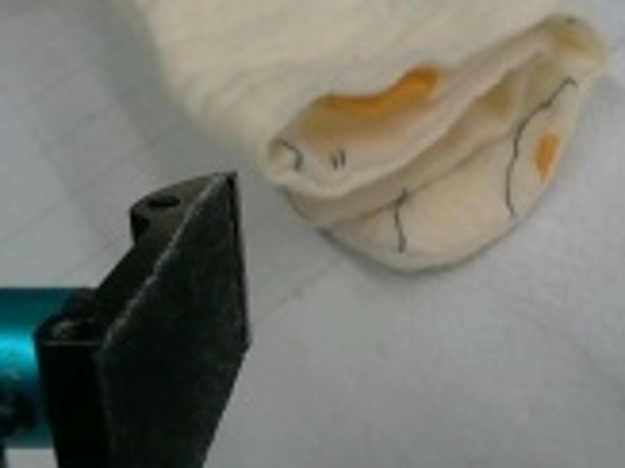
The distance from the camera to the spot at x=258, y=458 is 14.9 centimeters.
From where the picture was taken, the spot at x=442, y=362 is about 14.8 centimeters away.
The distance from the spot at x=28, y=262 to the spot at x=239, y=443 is 6.9 centimeters.
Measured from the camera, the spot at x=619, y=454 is 13.0 centimeters away.
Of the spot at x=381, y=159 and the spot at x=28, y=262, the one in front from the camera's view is the spot at x=381, y=159.
